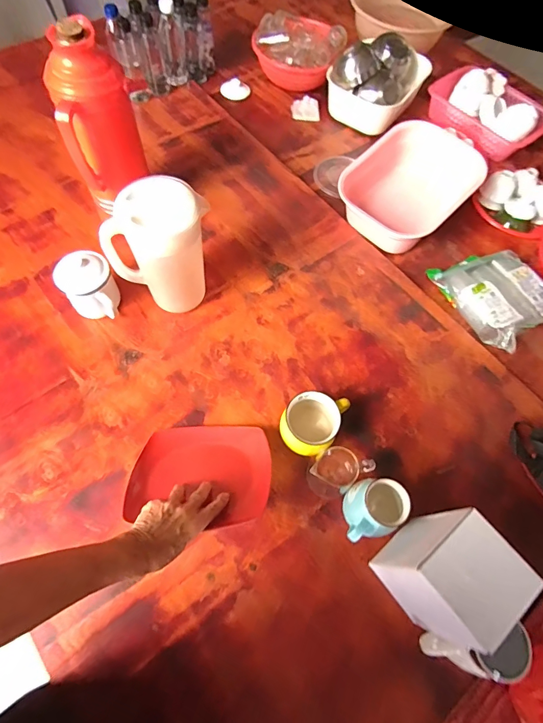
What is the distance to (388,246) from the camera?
905mm

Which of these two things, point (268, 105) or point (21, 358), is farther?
point (268, 105)

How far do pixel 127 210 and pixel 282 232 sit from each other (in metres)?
0.388

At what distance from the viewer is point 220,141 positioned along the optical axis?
3.410 ft

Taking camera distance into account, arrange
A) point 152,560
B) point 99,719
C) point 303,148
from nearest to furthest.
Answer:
1. point 152,560
2. point 99,719
3. point 303,148

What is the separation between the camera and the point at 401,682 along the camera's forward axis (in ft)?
1.835

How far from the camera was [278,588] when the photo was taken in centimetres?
60.6

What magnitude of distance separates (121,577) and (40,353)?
1.623 feet

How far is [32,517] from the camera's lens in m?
0.629

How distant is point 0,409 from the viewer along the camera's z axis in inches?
27.68

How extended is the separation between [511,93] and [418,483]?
113.8cm

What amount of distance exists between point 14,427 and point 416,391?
729 millimetres

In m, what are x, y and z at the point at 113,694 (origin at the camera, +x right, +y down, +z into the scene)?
(-0.213, 0.448, 0.534)

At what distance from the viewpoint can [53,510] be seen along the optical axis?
63.7 centimetres

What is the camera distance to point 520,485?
672mm

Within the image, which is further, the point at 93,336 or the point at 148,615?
the point at 93,336

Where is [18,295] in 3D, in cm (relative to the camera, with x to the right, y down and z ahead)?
(-51.4, -13.3, 80.5)

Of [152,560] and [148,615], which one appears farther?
[148,615]

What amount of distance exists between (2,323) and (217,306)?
41.8cm

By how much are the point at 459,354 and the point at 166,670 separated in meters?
0.727

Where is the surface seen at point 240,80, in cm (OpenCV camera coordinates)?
(-9.4, -84.0, 118.5)

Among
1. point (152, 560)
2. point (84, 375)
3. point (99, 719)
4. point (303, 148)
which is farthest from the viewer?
point (303, 148)

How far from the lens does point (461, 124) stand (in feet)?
3.586
